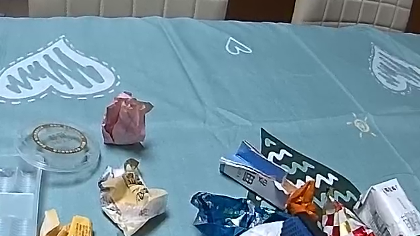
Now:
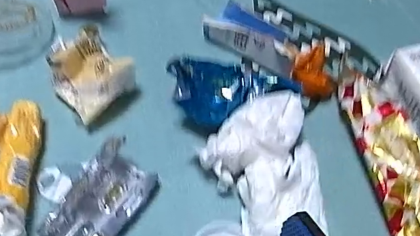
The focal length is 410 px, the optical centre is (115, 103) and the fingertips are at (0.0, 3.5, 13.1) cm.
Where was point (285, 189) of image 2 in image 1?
out of view
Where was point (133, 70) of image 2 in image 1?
[165, 198]
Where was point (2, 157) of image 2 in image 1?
out of view
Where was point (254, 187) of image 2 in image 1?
out of view
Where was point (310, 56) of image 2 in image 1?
[302, 191]
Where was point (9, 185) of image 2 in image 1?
out of view
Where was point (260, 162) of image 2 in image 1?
out of view
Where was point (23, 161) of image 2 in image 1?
out of view
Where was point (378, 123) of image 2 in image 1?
out of view
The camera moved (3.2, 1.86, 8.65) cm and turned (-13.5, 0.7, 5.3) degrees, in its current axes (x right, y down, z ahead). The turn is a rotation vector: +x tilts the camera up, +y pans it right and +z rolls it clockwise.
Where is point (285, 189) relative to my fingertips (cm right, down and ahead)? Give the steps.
Match in image 1: out of view, so can't triangulate
Depth by eye ~ 21.0 cm
Right of the camera ~ 9.4 cm
Down from the camera ~ 4.8 cm
Offset = (right, down, depth) - fingertips = (9.4, 4.8, 21.0) - (0.0, 3.5, 13.1) = (9.4, 1.3, 7.9) cm
Would closing now pinch that exact spot? no
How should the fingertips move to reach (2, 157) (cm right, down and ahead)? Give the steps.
Match in image 1: out of view, so can't triangulate
Depth by eye ~ 23.6 cm
Right of the camera ~ -6.8 cm
Down from the camera ~ 3.2 cm
Offset = (right, down, depth) - fingertips = (-6.8, 3.2, 23.6) - (0.0, 3.5, 13.1) = (-6.8, -0.3, 10.5) cm
Would closing now pinch that exact spot? no
